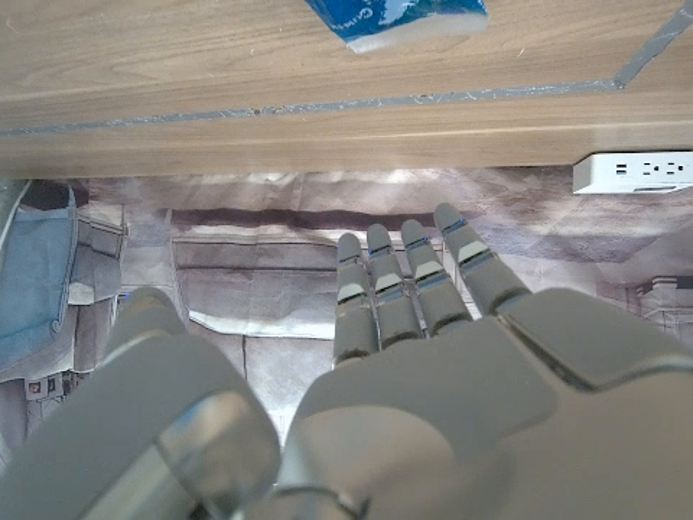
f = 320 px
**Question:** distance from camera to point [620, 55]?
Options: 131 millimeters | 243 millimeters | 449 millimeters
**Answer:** 243 millimeters

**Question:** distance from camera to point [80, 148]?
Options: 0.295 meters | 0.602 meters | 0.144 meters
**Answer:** 0.602 meters

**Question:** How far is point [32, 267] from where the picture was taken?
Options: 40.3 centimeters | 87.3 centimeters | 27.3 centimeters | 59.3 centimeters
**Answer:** 87.3 centimeters

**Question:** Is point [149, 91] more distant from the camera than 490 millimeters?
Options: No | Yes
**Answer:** No

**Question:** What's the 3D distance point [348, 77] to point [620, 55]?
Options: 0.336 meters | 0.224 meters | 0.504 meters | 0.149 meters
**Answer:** 0.224 meters

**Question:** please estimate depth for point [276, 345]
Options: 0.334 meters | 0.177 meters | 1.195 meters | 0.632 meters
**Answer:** 0.632 meters

